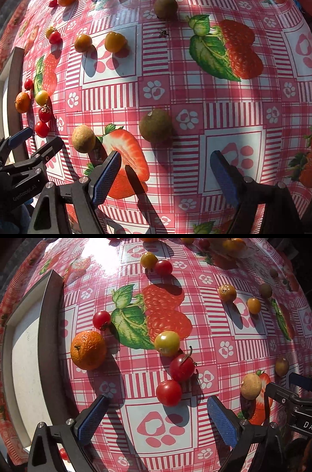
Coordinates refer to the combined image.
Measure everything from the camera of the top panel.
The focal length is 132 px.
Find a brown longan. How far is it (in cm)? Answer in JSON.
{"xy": [155, 125], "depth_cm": 9.7}
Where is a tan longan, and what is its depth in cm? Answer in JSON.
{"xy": [83, 135], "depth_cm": 10.5}
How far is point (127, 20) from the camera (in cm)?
11.9
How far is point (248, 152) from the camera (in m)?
0.113
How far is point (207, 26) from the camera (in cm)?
11.2
